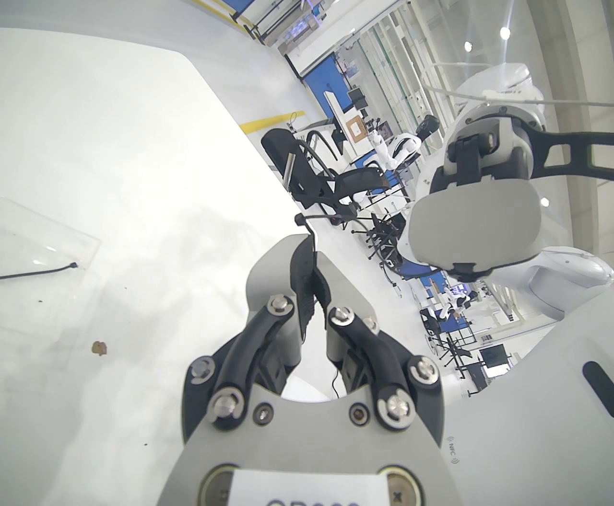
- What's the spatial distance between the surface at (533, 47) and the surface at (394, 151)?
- roughly 354.3 centimeters
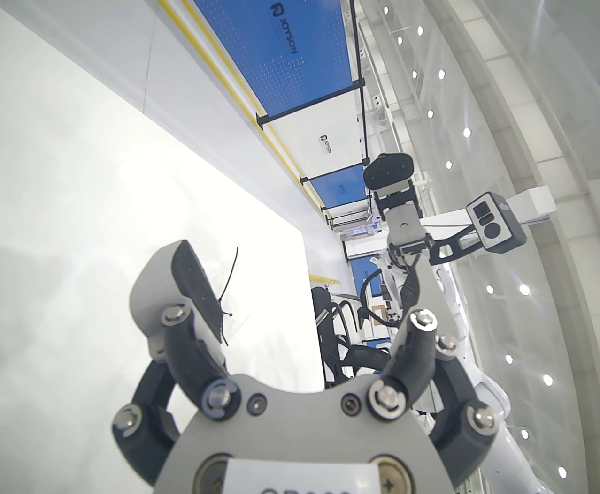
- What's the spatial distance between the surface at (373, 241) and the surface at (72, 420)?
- roughly 571.0 centimeters
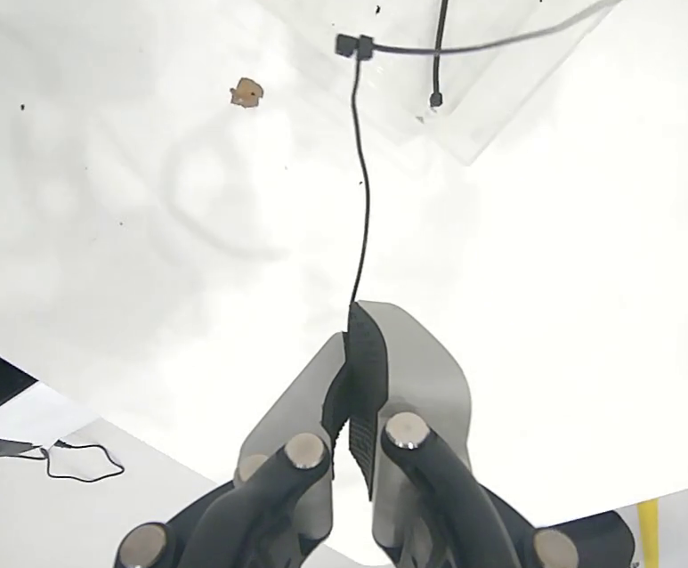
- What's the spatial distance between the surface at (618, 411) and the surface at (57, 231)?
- roughly 42.5 centimeters
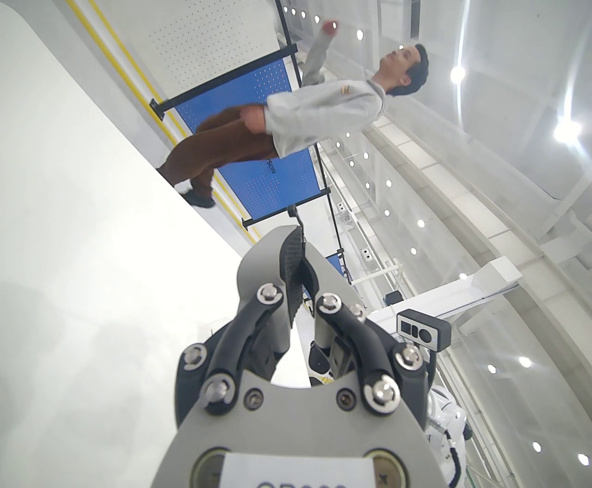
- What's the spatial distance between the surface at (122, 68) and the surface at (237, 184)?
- roughly 125.9 centimeters
